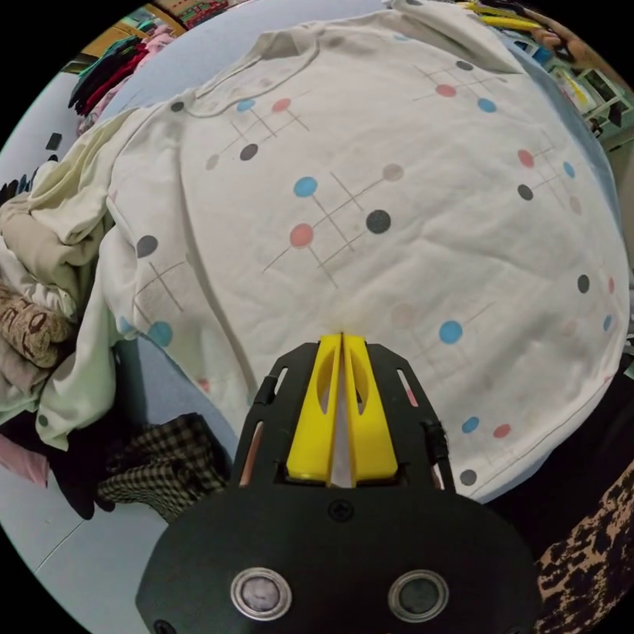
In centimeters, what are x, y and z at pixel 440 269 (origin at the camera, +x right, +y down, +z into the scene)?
(9.9, -4.1, 15.8)

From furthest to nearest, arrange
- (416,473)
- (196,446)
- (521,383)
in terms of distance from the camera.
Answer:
1. (196,446)
2. (521,383)
3. (416,473)

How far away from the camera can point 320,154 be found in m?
0.171

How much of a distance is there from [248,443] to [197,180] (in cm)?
27.6

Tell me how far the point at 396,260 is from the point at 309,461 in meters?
0.156

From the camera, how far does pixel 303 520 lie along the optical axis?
0.039 meters

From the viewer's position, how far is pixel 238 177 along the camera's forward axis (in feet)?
0.635

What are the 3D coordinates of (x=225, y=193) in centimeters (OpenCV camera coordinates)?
(-9.7, -12.9, 20.0)

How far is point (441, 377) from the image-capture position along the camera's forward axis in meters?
0.165

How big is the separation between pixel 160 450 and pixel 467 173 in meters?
0.437

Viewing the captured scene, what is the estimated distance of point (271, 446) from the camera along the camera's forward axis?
0.064 meters

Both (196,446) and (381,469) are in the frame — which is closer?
(381,469)

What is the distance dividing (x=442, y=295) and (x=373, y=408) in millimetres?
128

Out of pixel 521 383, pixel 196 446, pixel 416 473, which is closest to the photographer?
pixel 416 473

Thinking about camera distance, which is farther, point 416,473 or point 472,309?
point 472,309

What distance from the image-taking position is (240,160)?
0.191m

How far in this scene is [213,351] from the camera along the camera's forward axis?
0.671 ft

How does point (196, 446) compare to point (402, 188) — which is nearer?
point (402, 188)

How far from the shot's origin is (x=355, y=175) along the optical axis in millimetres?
167

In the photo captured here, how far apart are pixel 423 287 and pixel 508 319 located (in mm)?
88

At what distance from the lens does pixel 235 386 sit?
20.5 cm

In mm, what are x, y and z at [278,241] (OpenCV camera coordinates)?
(-35, -68, 189)

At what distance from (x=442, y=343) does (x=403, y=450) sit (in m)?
0.132
